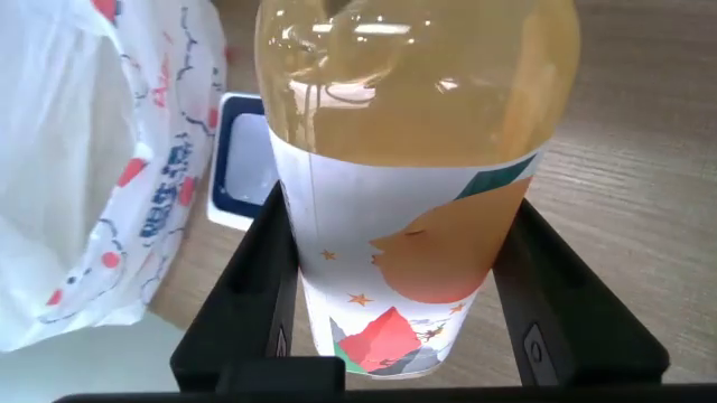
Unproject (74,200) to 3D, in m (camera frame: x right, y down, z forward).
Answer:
(-0.303, 0.000, 0.389)

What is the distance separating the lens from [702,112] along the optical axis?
0.219 metres

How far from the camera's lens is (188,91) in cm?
30.9

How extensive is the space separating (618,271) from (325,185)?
0.228 meters

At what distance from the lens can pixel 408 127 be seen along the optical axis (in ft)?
0.214

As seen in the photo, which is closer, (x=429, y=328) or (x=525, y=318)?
(x=525, y=318)

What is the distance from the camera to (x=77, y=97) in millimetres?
375

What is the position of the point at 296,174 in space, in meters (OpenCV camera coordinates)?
(-0.013, -0.006, 0.077)

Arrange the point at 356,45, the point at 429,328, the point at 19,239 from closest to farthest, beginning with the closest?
the point at 356,45
the point at 429,328
the point at 19,239

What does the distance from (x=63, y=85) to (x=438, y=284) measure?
1.428 feet

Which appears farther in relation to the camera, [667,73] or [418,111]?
[667,73]

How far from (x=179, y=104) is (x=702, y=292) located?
38.2 centimetres

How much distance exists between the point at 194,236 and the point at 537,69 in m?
0.342

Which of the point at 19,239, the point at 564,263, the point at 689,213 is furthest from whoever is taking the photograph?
the point at 19,239

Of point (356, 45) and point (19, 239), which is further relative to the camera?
point (19, 239)

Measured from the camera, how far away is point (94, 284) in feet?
0.977

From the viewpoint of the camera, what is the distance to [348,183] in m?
0.072

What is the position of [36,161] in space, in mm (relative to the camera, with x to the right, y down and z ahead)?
(-313, -38, 354)

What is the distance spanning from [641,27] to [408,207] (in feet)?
0.881

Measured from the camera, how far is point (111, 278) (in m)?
0.306

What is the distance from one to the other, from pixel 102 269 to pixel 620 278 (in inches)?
14.82

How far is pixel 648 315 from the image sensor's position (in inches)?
8.42

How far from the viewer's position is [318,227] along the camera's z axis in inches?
3.29
